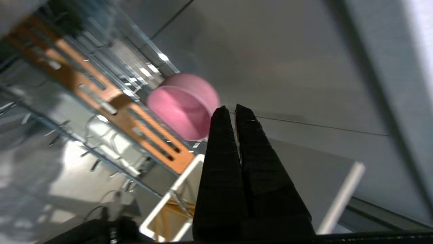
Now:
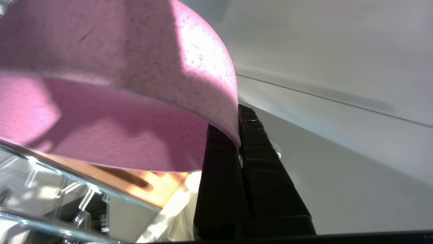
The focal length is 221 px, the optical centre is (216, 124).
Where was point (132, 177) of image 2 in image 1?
[171, 157]
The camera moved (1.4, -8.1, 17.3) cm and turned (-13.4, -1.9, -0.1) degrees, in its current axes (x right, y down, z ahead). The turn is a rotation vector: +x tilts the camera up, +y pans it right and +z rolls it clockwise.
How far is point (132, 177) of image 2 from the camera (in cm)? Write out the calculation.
In image 1: (171, 157)
Lens distortion: small
Without the rotation = (171, 157) rotated by (13.4, 1.9, 0.1) degrees = (179, 105)
Disparity in y = 105 - 177 = -72 px
Pixels from centre = 105 - 124 = -19 px
Depth = (focal length * move down - pixels from centre * move ahead) / disparity = (221 * (-8.1) - (-19) * 17.3) / (-72) = (-1790.1 - (-328.7)) / (-72) = -1461.4 / (-72) = 20.3 cm
